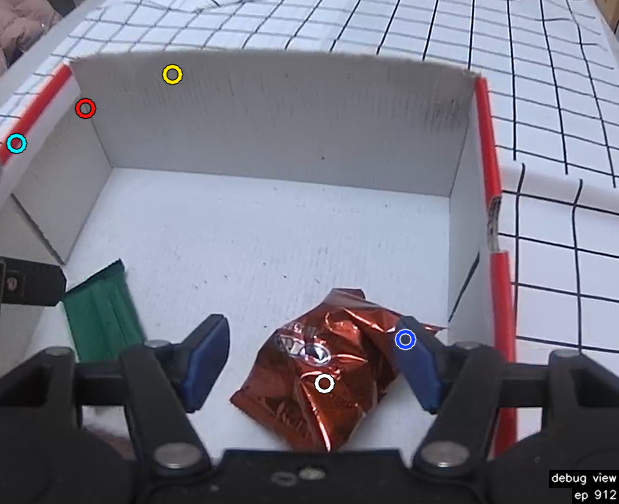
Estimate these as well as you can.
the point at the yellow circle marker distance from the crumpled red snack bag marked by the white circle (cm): 21.1
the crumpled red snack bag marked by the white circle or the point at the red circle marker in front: crumpled red snack bag marked by the white circle
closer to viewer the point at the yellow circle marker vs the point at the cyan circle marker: point at the cyan circle marker
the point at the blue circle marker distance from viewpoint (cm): 11.8
